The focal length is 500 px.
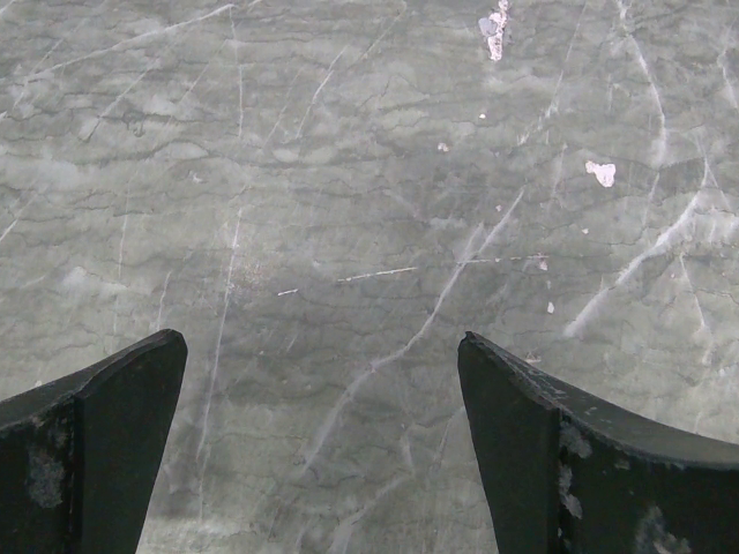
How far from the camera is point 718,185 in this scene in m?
0.203

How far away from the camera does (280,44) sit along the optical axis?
0.213 m

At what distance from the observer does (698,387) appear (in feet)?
0.580

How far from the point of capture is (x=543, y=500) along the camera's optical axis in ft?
0.291

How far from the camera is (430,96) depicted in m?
0.209

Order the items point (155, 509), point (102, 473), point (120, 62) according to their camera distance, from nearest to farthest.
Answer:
point (102, 473) → point (155, 509) → point (120, 62)

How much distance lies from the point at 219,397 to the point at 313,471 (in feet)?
0.130

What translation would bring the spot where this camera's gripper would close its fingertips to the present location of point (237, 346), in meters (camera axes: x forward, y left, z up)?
(0.023, 0.031, -0.006)

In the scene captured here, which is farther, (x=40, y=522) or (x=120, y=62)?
(x=120, y=62)

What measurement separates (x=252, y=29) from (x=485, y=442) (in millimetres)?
192

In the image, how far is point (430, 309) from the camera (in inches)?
7.09

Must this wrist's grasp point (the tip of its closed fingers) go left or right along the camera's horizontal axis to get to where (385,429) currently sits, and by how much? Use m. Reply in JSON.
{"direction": "right", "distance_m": 0.020}

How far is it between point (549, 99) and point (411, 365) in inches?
4.96

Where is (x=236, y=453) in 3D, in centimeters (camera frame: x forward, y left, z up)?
(16.1, 4.4, -5.8)

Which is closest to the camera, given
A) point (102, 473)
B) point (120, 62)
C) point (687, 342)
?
point (102, 473)

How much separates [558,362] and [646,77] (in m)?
0.132

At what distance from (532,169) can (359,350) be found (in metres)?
0.100

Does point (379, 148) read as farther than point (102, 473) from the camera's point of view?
Yes

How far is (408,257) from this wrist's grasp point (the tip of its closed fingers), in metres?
0.054

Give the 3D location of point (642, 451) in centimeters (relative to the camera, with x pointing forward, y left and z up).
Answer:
(6.5, -3.5, -2.2)

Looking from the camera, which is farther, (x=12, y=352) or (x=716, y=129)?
(x=716, y=129)

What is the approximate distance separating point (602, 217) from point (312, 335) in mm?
119

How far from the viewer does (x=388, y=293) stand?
181mm

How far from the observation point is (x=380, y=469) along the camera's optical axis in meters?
0.162

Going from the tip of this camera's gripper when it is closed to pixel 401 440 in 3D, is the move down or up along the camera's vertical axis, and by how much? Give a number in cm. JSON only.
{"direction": "down", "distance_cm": 3.6}

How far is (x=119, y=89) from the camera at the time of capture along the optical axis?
0.202 meters

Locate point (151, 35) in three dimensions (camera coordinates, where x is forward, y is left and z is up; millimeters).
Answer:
(211, 95, 106)
